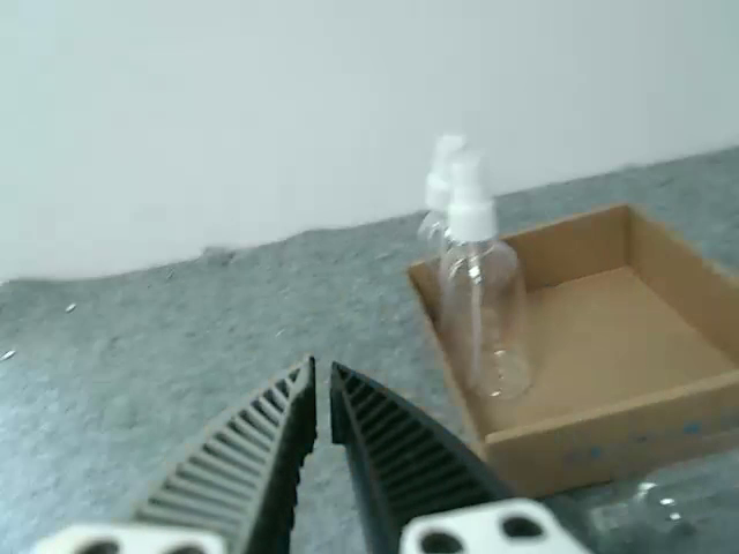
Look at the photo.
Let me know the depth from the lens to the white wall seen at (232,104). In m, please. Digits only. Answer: 0.447
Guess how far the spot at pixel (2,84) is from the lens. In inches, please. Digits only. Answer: 17.0
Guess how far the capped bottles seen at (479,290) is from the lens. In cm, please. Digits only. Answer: 26.5
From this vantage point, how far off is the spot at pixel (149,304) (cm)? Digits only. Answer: 48.4
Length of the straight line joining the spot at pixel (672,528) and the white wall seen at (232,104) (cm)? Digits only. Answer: 42.1
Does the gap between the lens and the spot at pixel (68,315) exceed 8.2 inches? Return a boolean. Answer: true
